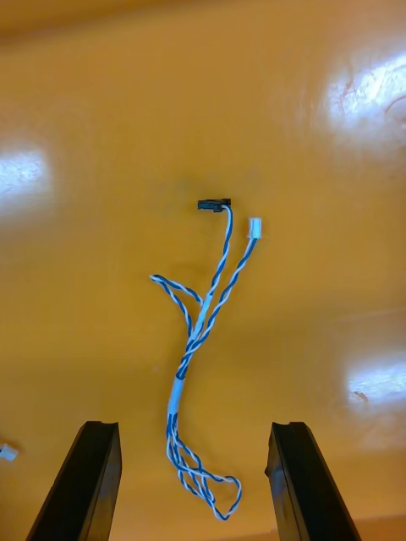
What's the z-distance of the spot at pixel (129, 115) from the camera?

Close to 5.0 inches.

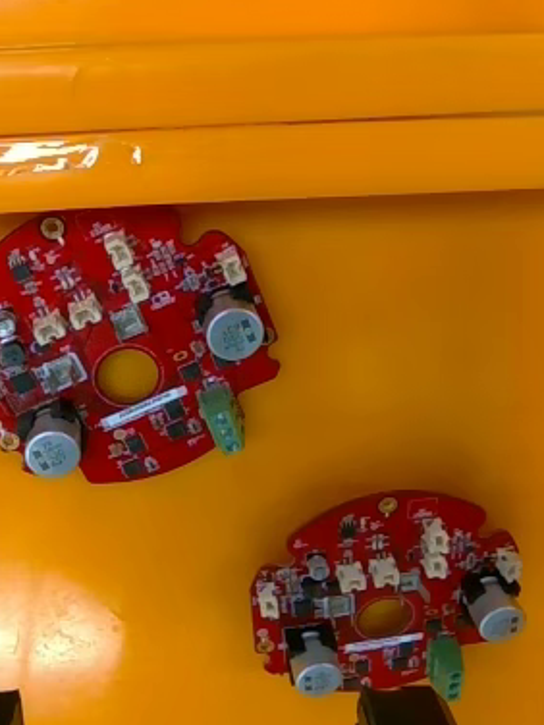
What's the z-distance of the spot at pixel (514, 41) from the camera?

Close to 6.1 inches.

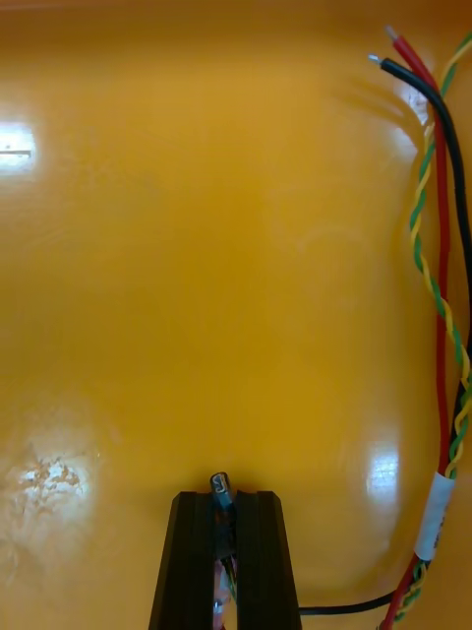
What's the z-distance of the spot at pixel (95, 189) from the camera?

Close to 3.4 inches.

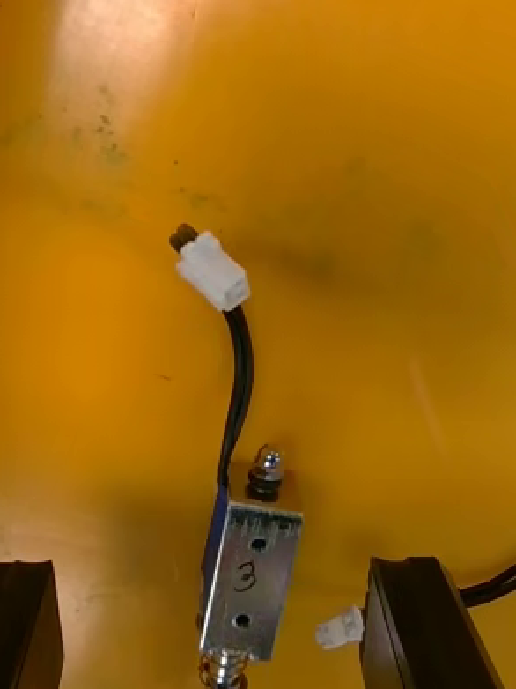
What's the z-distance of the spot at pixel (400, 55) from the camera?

Close to 4.6 inches.

